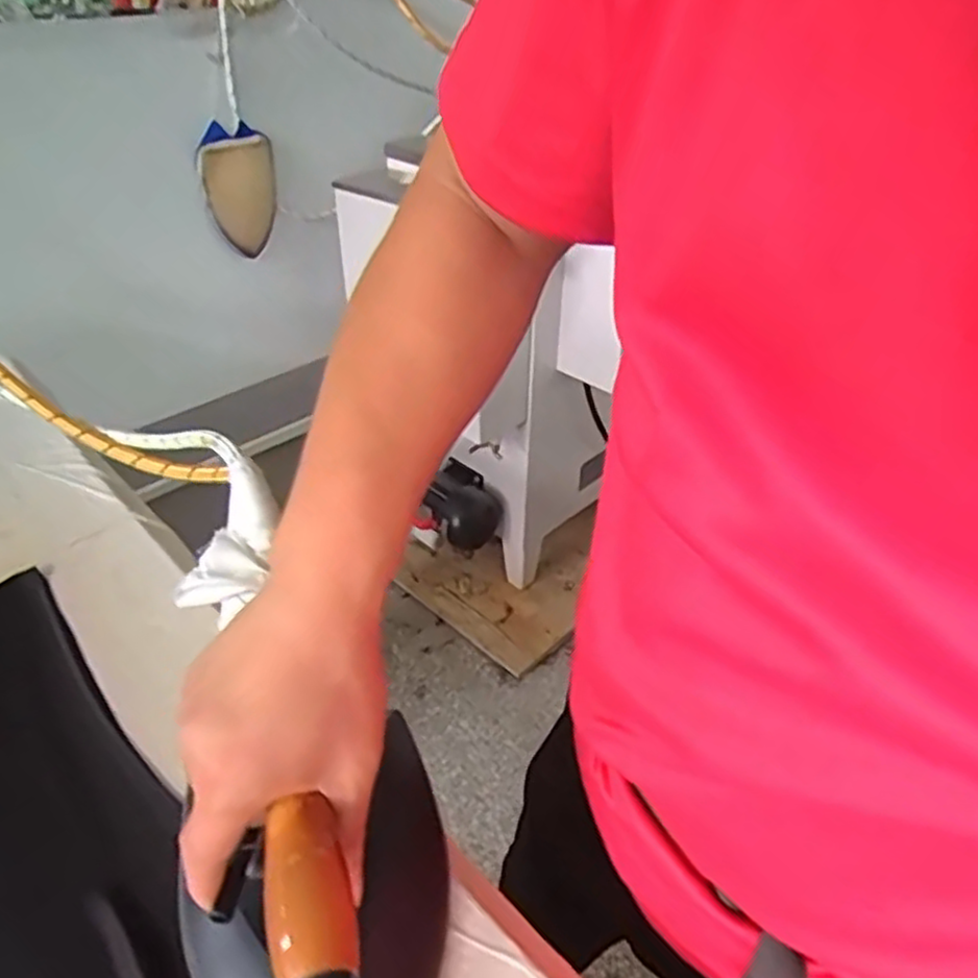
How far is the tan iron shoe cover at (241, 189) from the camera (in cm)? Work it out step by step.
Edge pixels: (241, 120), (253, 258)
Real size ≈ 24.6 cm
Apparent size = √((253 - 241)² + (258 - 120)²) = 139 px
Focal length ≈ 750 px
Depth = focal length × real size / apparent size = 750 × 24.6 / 139 = 132.7 cm
